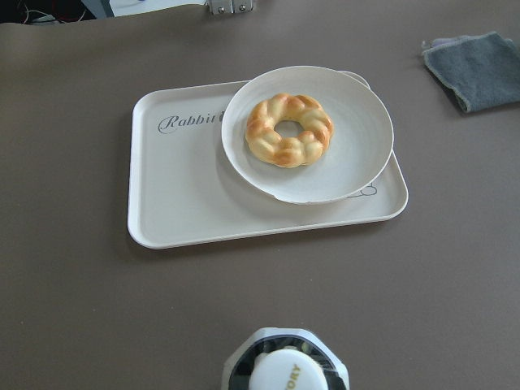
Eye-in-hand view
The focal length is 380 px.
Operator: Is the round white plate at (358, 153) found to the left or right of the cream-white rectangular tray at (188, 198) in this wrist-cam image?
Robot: right
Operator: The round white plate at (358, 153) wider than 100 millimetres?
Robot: yep
